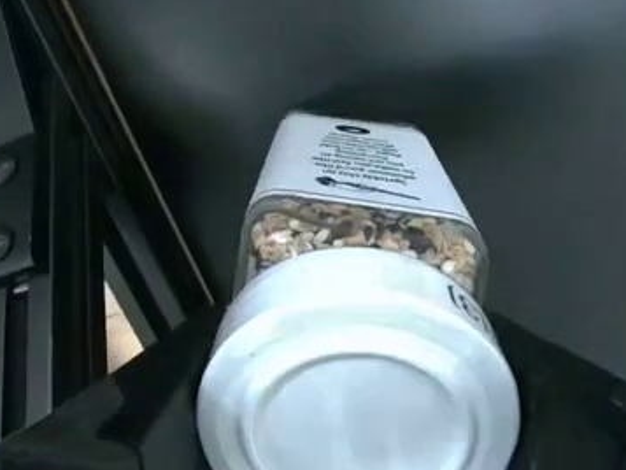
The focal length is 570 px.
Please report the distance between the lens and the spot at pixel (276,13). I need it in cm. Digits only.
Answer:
16.1
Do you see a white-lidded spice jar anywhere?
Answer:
Yep.
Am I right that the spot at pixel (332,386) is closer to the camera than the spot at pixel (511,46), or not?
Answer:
Yep.
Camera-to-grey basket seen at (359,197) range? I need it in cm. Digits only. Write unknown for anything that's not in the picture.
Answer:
unknown
